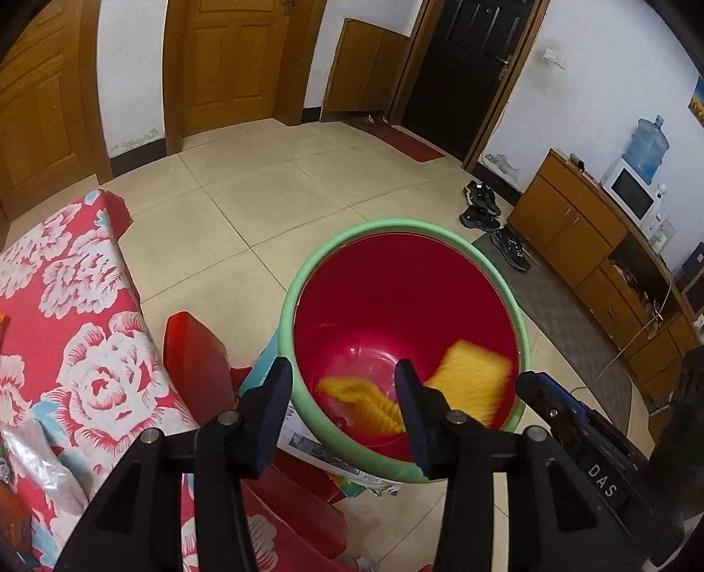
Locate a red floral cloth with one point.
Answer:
(70, 320)

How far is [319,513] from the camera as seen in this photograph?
0.692 ft

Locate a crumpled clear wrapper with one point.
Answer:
(39, 451)

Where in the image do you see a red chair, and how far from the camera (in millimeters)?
(192, 352), 229 millimeters

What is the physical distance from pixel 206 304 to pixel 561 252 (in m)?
1.679

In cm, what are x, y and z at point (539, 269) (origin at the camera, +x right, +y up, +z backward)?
(106.7, 10.3, -132.0)

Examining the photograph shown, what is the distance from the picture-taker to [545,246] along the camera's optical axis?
128.2 centimetres

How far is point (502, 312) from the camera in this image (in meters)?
0.273

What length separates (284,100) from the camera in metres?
1.627

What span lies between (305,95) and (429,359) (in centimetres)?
194.2

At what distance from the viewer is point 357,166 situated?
150.3 cm

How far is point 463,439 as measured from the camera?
65mm

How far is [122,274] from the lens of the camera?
0.168 m

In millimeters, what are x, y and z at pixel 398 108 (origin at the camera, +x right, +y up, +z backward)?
(429, 1626, -2152)

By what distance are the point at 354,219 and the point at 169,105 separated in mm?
1219

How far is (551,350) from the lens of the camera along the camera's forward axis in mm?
974

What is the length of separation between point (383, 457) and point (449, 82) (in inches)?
100.96

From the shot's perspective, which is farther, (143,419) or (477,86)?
(477,86)

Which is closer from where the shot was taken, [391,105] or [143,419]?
[143,419]

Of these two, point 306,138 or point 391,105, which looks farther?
point 391,105
